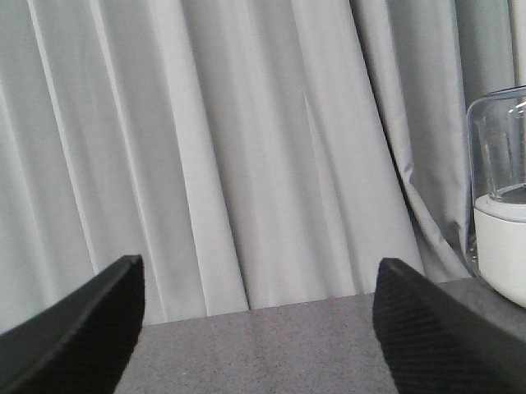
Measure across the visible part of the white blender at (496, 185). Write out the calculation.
Real size ≈ 34.7 cm
Edges: (496, 92), (496, 290)
Size in pixels = 290 - 92 = 198 px
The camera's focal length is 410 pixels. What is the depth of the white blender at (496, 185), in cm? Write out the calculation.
Depth = focal length * real size / size in pixels = 410 * 34.7 / 198 = 71.9 cm
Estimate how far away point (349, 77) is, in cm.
79.7
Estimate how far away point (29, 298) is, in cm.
95.2
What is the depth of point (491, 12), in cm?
80.2
